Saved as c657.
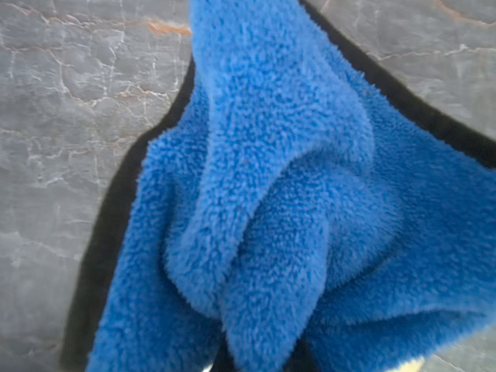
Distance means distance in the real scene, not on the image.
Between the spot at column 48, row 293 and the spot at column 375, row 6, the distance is 24 centimeters.
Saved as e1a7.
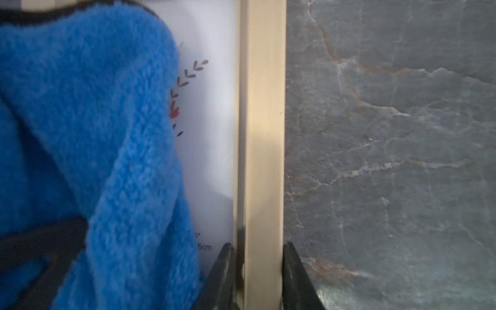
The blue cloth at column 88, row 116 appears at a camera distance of 8 centimeters.
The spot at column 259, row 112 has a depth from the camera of 8 centimeters.
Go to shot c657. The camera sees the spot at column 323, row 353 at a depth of 7 centimeters.
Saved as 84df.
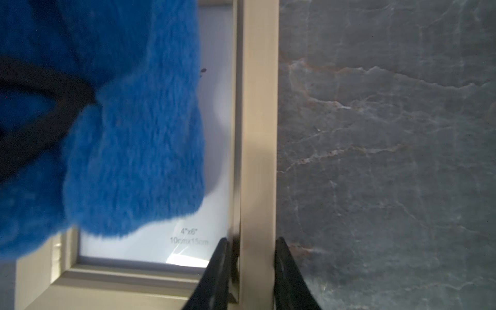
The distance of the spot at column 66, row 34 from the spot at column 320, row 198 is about 16 centimeters.
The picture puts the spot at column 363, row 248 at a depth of 10 centimeters.
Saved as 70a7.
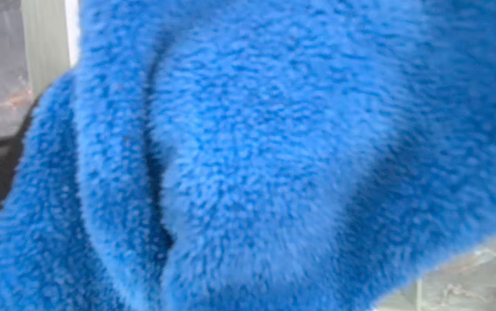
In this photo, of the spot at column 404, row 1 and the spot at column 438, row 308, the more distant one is the spot at column 438, row 308.
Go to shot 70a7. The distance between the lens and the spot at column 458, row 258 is 11 centimeters.
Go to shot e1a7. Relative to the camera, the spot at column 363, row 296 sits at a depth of 10 centimeters.
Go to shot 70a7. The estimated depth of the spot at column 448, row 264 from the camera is 11 centimeters.
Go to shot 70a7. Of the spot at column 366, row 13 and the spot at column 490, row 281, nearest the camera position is the spot at column 366, row 13.
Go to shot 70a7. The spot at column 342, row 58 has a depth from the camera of 6 centimeters.
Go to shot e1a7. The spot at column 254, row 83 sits 8 centimeters from the camera.
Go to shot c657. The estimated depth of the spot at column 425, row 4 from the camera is 12 centimeters.
